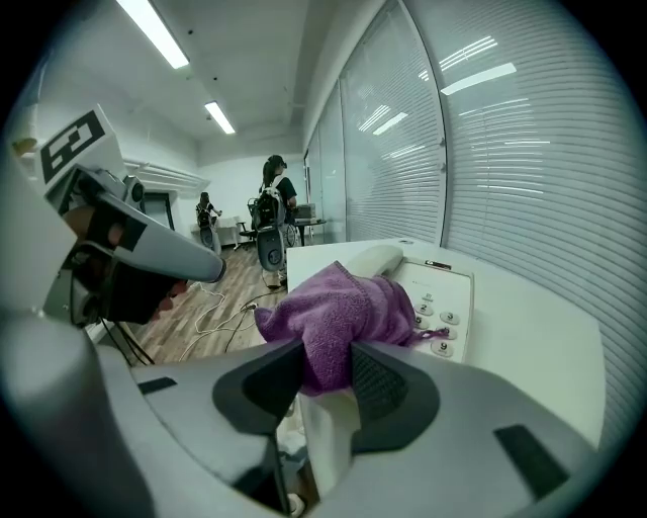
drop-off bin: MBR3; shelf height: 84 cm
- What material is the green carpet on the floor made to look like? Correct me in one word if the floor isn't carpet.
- Wood
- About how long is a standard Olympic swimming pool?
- A standard Olympic swimming pool is 50 metres long.
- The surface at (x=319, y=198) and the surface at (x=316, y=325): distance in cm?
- 274.8 cm
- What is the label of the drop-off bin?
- MBR3
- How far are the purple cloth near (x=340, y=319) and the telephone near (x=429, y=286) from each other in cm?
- 13.8 cm
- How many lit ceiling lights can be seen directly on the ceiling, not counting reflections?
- Two lights
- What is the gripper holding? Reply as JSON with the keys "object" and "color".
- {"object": "cloth", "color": "purple"}
